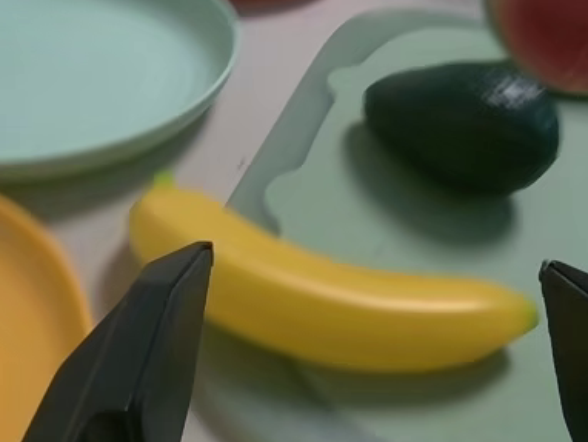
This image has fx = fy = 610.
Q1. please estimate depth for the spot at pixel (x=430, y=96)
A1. 24.8 centimeters or so.

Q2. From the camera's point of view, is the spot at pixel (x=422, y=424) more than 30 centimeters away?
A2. No.

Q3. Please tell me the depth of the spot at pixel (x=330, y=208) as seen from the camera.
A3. Somewhere near 26.0 centimeters.

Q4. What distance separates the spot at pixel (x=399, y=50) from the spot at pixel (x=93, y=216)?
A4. My estimate is 21.0 centimeters.

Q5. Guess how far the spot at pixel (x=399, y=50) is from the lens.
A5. Its depth is about 36.3 centimeters.

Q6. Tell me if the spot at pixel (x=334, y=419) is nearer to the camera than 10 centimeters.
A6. No.

